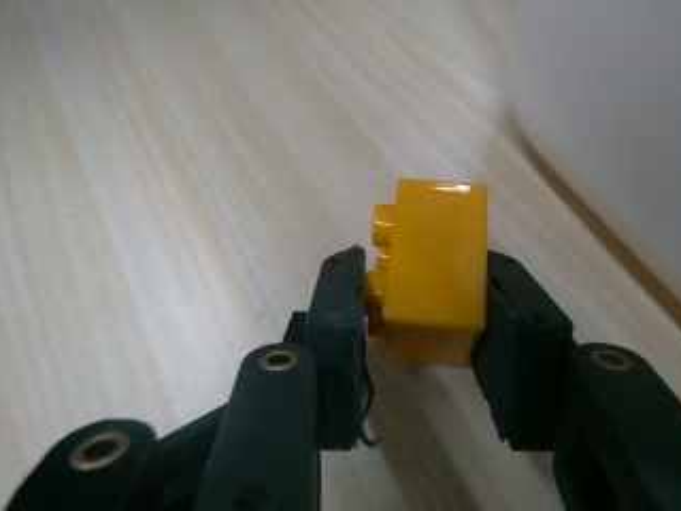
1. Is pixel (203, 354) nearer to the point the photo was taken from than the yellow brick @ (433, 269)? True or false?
false
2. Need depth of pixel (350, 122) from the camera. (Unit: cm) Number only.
14.6
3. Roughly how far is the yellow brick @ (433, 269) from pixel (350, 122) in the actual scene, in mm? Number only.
78
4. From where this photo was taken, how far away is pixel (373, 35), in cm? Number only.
16.2
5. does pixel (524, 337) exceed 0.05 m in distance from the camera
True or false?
true
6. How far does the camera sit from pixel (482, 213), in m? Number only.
0.085
